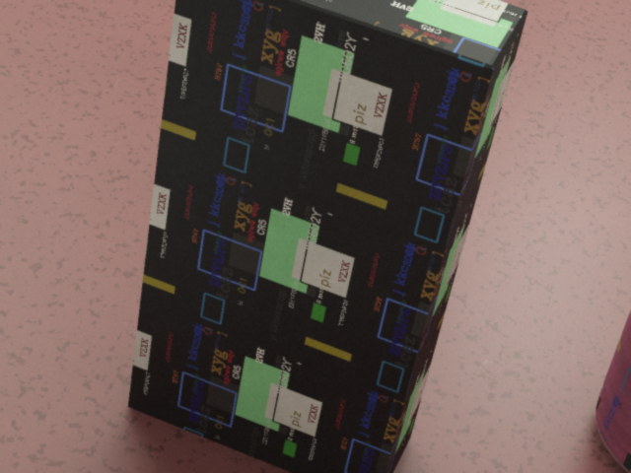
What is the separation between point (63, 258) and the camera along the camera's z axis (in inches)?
24.99

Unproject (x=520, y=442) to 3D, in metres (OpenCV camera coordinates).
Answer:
(0.076, 0.076, 0.594)

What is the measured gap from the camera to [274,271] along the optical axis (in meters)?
0.515

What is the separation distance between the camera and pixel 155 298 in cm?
54.1

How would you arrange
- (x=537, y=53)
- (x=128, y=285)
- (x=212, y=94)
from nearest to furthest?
1. (x=212, y=94)
2. (x=128, y=285)
3. (x=537, y=53)

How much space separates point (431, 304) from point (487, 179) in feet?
0.749

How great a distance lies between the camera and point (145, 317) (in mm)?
548

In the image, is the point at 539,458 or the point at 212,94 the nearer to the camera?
the point at 212,94

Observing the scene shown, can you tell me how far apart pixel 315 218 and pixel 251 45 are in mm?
60

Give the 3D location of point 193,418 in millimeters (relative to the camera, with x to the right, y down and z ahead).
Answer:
(-43, 64, 567)

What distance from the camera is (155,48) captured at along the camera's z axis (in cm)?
76.3

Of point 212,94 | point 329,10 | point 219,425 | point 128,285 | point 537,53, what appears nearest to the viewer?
point 329,10

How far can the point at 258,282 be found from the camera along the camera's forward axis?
52.0 centimetres

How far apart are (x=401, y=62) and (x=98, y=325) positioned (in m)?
0.204

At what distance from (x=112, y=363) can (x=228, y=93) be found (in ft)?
0.493

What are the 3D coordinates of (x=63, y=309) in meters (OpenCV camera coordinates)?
(-0.096, 0.028, 0.612)

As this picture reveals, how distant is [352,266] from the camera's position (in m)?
0.502

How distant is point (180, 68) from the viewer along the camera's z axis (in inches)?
19.08

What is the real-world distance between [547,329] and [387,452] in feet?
0.431

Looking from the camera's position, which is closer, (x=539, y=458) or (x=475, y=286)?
(x=539, y=458)

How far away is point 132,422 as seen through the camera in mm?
572

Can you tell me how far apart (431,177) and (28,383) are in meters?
0.187
